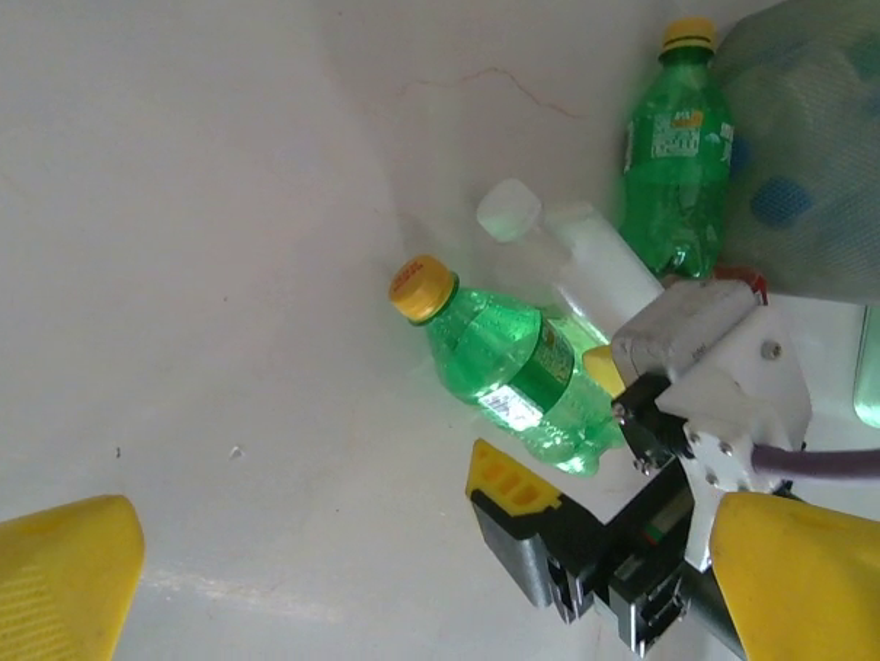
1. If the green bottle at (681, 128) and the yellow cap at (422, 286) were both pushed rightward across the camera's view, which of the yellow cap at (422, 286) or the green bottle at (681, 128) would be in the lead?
the green bottle
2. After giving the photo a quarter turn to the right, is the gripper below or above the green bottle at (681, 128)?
above
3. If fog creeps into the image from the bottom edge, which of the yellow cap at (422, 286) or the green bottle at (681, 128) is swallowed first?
the yellow cap
